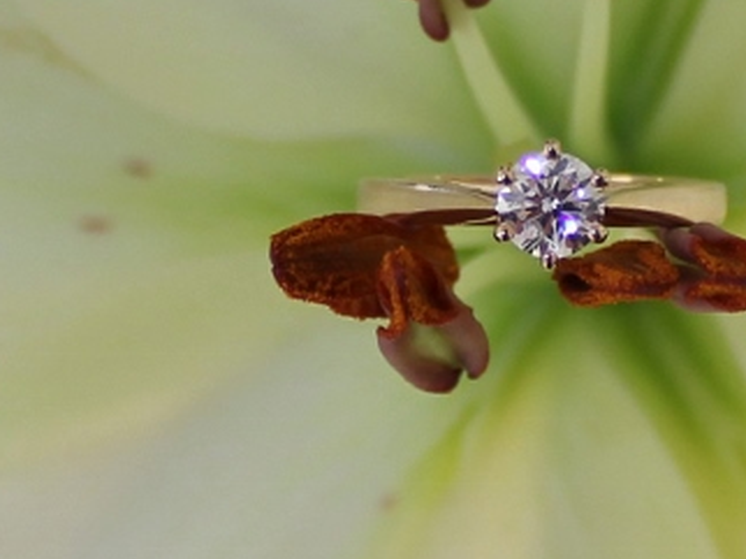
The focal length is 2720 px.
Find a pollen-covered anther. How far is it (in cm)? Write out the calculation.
Location: (388, 291)
Edge pixels: (293, 226), (487, 360)
Size in pixels = √((487 - 293)² + (360 - 226)²) = 236 px
Real size ≈ 1.3 cm
Depth = focal length · real size / size in pixels = 2720 · 1.3 / 236 = 15.0 cm
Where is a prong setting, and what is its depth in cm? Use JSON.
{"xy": [552, 205], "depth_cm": 15.5}
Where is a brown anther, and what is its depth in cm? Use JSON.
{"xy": [670, 272], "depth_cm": 15.4}
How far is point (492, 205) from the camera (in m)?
0.15
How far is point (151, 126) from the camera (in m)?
0.16
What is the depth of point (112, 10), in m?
0.15
